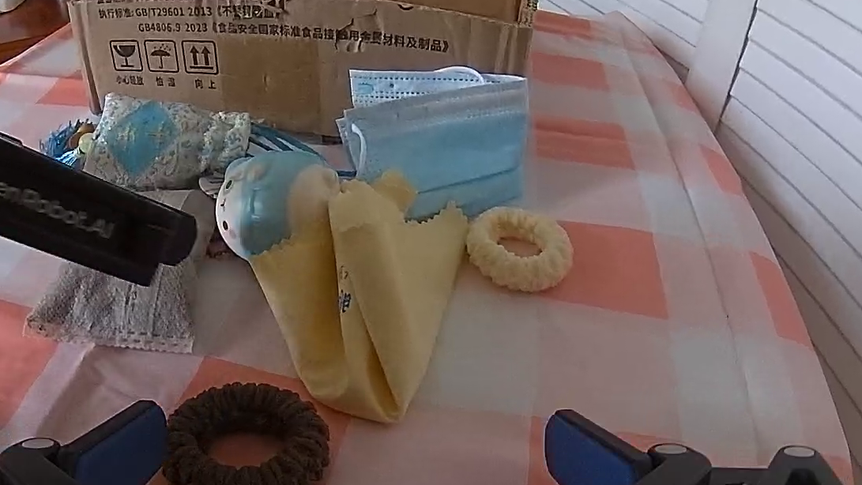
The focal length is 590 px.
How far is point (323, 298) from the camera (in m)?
0.197
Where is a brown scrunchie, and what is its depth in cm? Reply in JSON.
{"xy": [221, 411], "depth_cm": 16.7}
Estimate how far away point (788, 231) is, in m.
0.335
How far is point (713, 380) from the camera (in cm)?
18.6
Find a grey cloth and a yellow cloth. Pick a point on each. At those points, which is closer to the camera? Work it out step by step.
Grey cloth: at (85, 304), depth ≈ 20.1 cm
Yellow cloth: at (358, 290), depth ≈ 18.0 cm
Depths: 18.0 < 20.1
Answer: yellow cloth
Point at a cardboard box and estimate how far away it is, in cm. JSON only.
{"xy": [261, 22], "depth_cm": 26.6}
